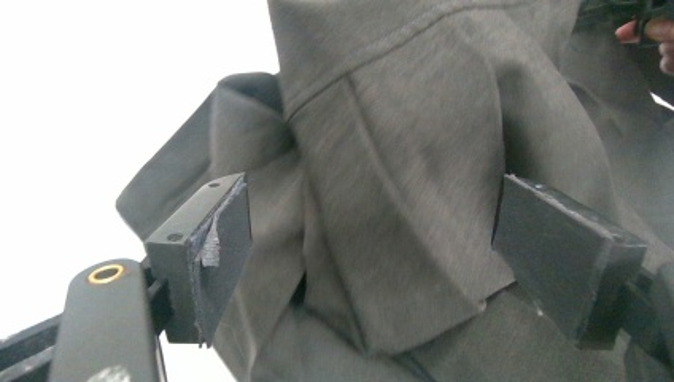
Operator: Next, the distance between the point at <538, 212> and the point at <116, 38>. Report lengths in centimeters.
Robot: 34.8 centimeters.
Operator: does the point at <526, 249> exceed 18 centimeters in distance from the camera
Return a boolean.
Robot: False
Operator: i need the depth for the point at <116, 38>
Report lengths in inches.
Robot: 11.7 inches.
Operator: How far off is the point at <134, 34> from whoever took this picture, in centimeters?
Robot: 30.3 centimeters.
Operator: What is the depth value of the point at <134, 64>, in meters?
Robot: 0.288 meters.
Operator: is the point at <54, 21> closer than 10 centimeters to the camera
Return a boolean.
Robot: False
